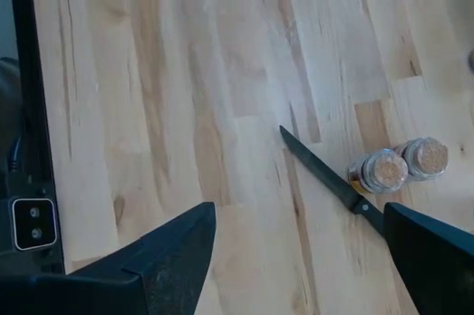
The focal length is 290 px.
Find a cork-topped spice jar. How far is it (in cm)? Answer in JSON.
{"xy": [423, 152], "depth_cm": 25.6}
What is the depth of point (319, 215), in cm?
30.3
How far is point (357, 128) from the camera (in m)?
0.316
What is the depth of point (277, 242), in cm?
29.7
